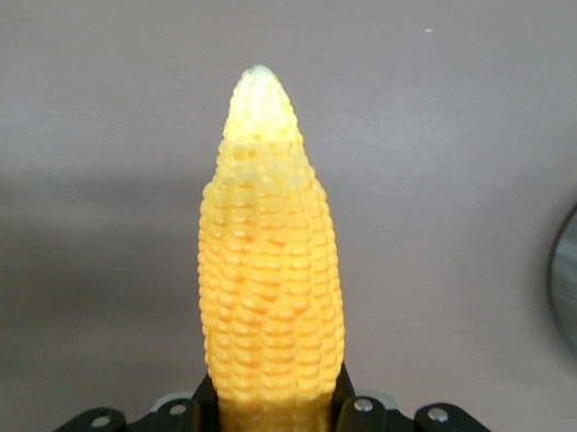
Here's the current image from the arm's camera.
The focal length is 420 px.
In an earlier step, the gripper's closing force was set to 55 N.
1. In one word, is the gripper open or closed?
Closed
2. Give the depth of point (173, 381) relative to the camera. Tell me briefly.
The distance between the lens and point (173, 381) is 17.5 inches.
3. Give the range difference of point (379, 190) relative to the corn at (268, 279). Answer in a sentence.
Along the viewing axis, point (379, 190) lies beyond the corn at (268, 279) by 11.5 inches.
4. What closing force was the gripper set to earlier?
55 N
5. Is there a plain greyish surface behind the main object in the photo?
Yes, the background is a plain greyish surface.
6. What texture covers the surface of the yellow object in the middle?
Bumpy rows of kernels
